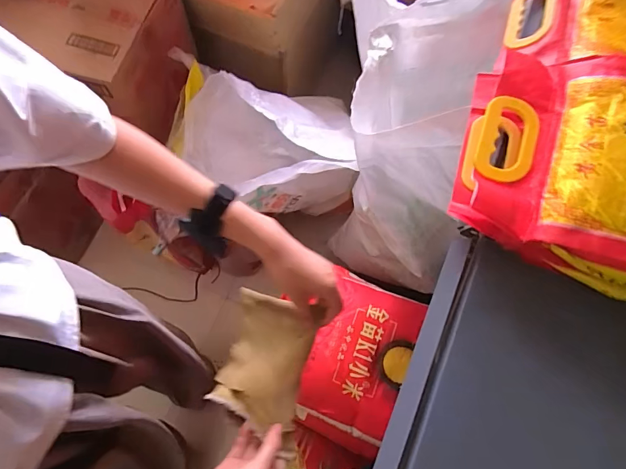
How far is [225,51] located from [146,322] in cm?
80.4

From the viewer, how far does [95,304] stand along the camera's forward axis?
0.53 metres

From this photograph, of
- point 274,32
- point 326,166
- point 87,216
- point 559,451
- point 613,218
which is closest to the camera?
point 613,218

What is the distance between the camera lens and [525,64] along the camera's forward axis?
0.41m

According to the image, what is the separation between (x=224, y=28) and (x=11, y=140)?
0.86 metres

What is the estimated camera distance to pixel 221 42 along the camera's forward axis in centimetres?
105.6

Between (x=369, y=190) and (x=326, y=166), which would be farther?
(x=326, y=166)

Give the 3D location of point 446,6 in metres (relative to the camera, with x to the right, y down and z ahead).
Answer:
(0.214, -0.365, 0.622)

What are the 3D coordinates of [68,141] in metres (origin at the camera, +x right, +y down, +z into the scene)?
(-0.196, -0.074, 0.311)

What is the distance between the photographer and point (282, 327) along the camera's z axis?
1.718 feet

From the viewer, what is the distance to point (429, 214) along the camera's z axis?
2.311 feet

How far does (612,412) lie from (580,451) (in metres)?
0.05

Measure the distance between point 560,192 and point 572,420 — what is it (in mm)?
234

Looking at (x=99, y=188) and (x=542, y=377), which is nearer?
(x=542, y=377)

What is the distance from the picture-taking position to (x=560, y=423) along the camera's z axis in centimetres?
40.3

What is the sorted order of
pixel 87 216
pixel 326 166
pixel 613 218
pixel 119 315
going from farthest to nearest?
pixel 87 216 → pixel 326 166 → pixel 119 315 → pixel 613 218

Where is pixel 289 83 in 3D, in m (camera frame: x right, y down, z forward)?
(-0.077, -0.508, 1.309)

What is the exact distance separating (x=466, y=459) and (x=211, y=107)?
2.596 ft

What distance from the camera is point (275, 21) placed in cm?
90.2

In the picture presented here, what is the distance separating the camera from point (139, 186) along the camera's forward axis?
383mm

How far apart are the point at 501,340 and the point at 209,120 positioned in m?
0.74

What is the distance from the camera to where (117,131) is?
363 millimetres

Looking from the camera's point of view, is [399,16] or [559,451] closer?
[559,451]
